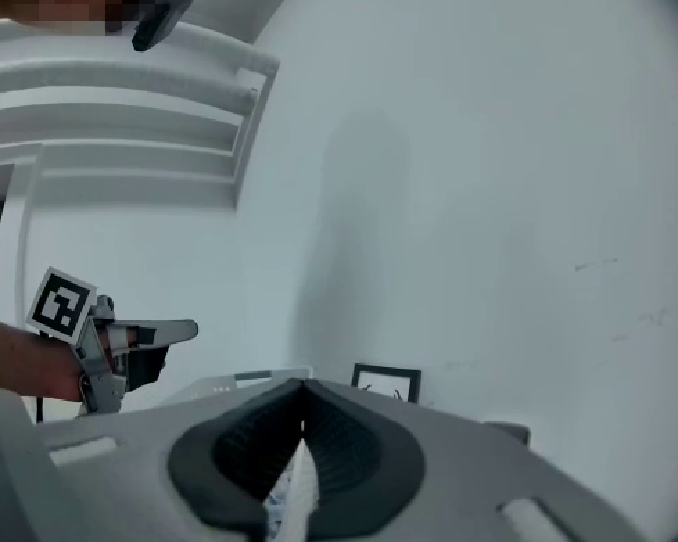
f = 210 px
Input: How far from the camera would you say the spot at (441, 114) is?
(A) 165mm
(B) 326mm
(C) 232mm
Output: B
Input: Estimate the true distance between the spot at (455, 295) and the spot at (351, 337).
(A) 258mm
(B) 173mm
Output: A
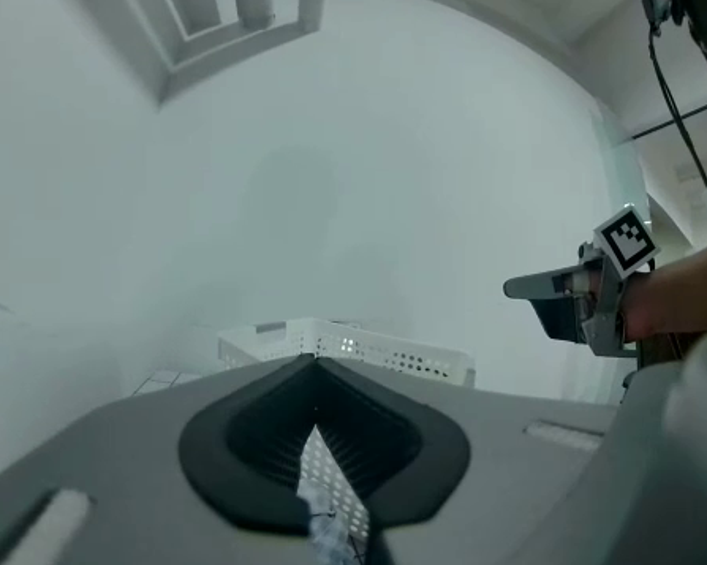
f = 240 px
Input: How far from the camera would you say the basket at (355, 345) is?
(A) 508mm
(B) 338mm
(C) 764mm
Output: A
Input: Estimate the true distance between the spot at (378, 220) and the basket at (355, 345).
(A) 202mm
(B) 408mm
Output: B
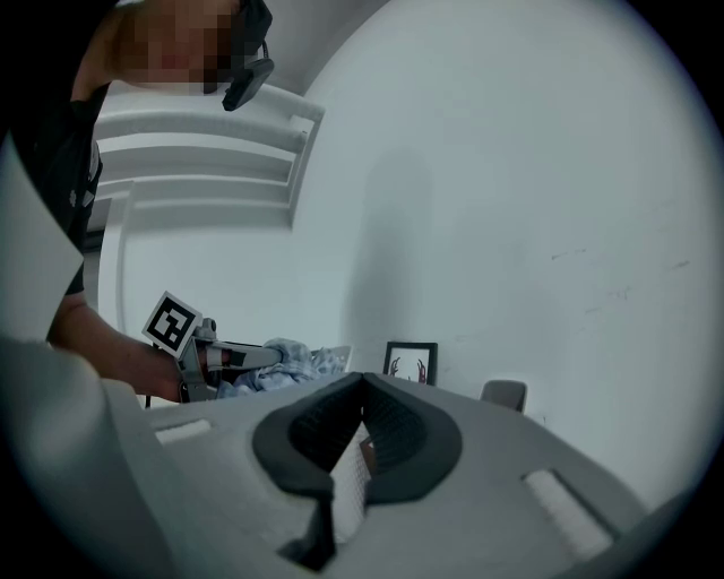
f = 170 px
Input: How far from the camera would you say the spot at (295, 323) is?
(A) 121mm
(B) 920mm
(C) 468mm
(D) 238mm
Output: B
Input: Estimate the true distance between the cloth at (287, 363) and the spot at (346, 167).
(A) 1066mm
(B) 267mm
(C) 672mm
(D) 424mm
Output: C
